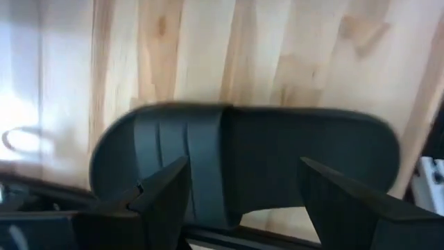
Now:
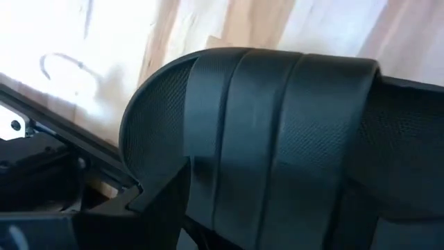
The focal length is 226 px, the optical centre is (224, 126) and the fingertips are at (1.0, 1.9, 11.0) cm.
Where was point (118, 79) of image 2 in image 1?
[72, 137]
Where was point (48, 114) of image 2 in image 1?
[19, 178]
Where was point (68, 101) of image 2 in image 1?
[33, 164]
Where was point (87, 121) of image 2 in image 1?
[54, 175]
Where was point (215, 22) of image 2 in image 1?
[132, 88]
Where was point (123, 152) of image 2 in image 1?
[94, 188]
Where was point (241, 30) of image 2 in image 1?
[149, 90]
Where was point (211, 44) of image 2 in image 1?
[133, 103]
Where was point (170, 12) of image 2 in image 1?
[100, 84]
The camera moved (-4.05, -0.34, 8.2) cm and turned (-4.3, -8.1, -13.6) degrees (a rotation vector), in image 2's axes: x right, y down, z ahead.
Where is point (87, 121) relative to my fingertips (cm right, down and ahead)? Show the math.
In image 1: (54, 175)
Lens distortion: small
Without the rotation = (54, 175) rotated by (4.3, 8.1, 13.6) degrees = (96, 120)
Disparity in x = 96 - 87 = 9 px, too small to triangulate
Depth ≈ 20.5 cm
Right of the camera ≈ -12.6 cm
Down from the camera ≈ -0.5 cm
Offset = (right, down, depth) - fingertips = (-12.6, -0.5, 20.5) - (1.0, 1.9, 11.0) = (-13.6, -2.4, 9.5) cm
Between the fingers? no
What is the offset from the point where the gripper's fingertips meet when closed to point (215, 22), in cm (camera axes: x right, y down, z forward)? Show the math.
In image 1: (132, 88)
Lens distortion: small
Without the rotation = (132, 88) rotated by (4.3, 8.1, 13.6) degrees = (179, 56)
Disparity in x = 179 - 215 = -36 px
Pixels from centre = 179 - 224 = -45 px
Depth = (focal length · move right - pixels from centre · move ahead) / disparity = (226 · (-4.05) - (-45) · 8.2) / (-36) = (-915.3 - (-369)) / (-36) = -546.3 / (-36) = 15.2 cm
Right of the camera = (x - centre x) · depth / focal length = (215 - 224) · 15.2 / 226 = -0.6 cm
Down from the camera = (y - centre y) · depth / focal length = (22 - 126) · 15.2 / 226 = -7.0 cm
Offset = (right, down, depth) - fingertips = (-0.6, -7.0, 15.2) - (1.0, 1.9, 11.0) = (-1.6, -8.9, 4.2) cm
Between the fingers? no
